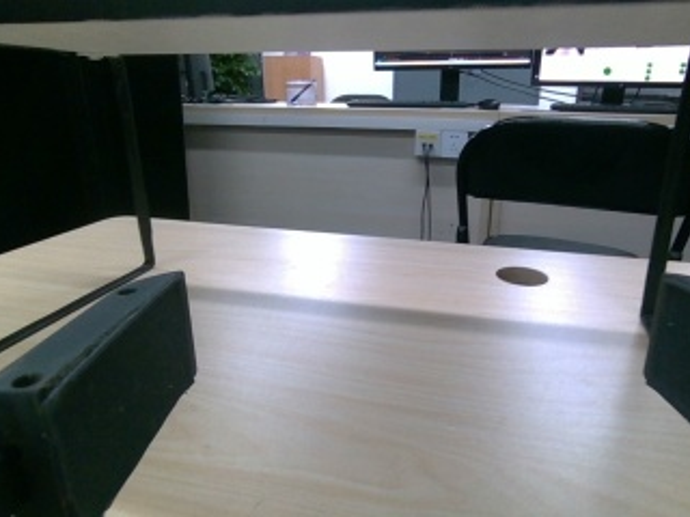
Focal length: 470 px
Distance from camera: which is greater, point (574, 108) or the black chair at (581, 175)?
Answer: Point (574, 108) is further away.
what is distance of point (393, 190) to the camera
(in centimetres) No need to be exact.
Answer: The depth is 159cm.
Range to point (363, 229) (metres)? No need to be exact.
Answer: Depth: 1.67m.
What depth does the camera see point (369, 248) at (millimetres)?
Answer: 537mm from the camera.
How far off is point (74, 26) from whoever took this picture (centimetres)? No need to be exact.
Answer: It's about 22cm away.
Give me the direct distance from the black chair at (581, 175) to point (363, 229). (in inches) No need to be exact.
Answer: Somewhere around 36in.
